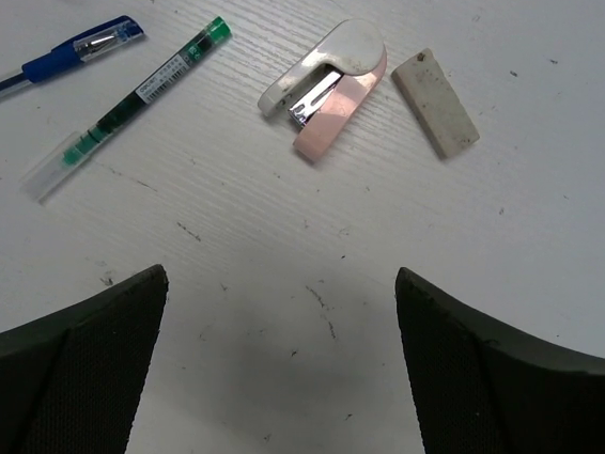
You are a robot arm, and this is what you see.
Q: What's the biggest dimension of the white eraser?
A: 5.3 cm
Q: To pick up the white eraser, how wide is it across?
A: 2.2 cm
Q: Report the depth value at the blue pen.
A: 21.5 cm
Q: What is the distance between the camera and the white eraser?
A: 21.2 cm
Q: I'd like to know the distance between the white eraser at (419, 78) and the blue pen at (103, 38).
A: 16.5 cm
